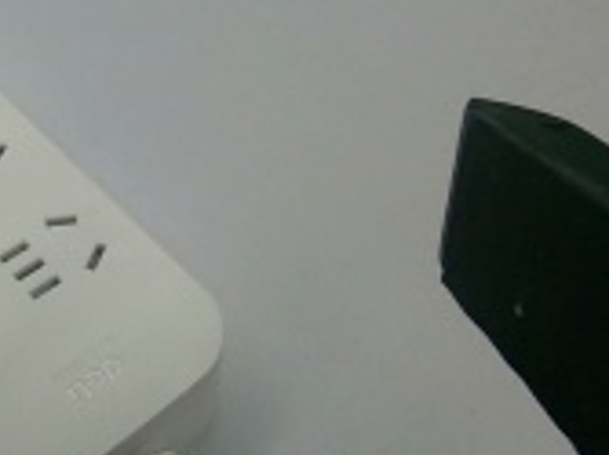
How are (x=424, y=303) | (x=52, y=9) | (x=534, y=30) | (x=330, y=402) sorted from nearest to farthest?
1. (x=330, y=402)
2. (x=424, y=303)
3. (x=52, y=9)
4. (x=534, y=30)

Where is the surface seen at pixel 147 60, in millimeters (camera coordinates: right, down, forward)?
(-55, -59, 273)

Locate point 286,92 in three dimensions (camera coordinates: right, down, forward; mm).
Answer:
(-7, -46, 274)

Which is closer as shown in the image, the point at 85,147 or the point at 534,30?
the point at 85,147

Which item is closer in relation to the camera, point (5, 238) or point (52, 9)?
point (5, 238)

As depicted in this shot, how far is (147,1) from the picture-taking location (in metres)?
0.294

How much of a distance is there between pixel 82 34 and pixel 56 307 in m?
0.138

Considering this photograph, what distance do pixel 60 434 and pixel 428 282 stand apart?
0.385 ft

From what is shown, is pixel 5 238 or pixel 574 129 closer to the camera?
pixel 574 129

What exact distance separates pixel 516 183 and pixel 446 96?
190 mm

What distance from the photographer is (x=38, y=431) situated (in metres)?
0.155

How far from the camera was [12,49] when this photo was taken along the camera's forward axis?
26.6 centimetres

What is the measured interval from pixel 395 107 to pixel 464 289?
17.4 centimetres

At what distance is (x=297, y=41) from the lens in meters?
0.292

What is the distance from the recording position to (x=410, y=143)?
26.8 cm

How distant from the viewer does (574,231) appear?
0.093 m

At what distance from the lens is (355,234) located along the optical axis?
24.1cm

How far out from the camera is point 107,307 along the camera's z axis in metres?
0.175

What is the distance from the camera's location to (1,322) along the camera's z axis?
16.8 cm

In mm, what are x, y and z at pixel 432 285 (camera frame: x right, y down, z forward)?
(34, 16, 234)

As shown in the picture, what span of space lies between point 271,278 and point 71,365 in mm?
74

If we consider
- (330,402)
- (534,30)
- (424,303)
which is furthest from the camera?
(534,30)
